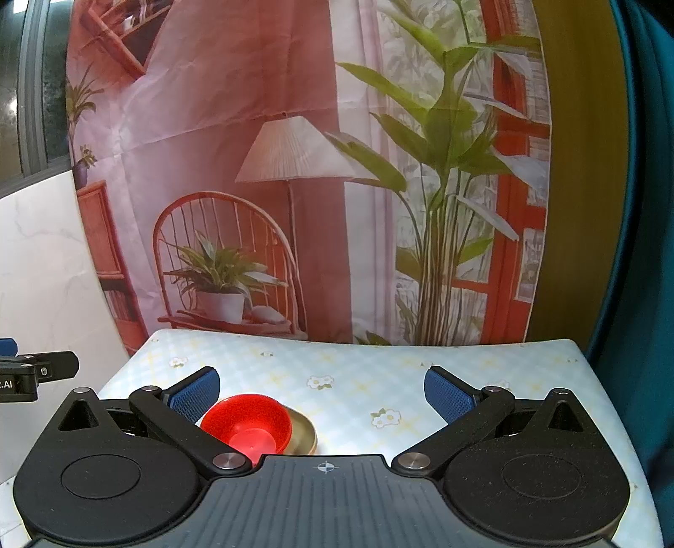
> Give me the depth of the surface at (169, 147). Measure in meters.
Approx. 0.62 meters
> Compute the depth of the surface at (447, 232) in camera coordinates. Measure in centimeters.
Approx. 55 centimeters
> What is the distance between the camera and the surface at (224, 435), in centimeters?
Approx. 40 centimeters
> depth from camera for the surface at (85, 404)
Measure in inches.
Approx. 3 inches
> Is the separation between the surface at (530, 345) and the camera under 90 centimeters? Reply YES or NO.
YES
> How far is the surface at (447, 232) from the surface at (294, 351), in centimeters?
Approx. 39 centimeters
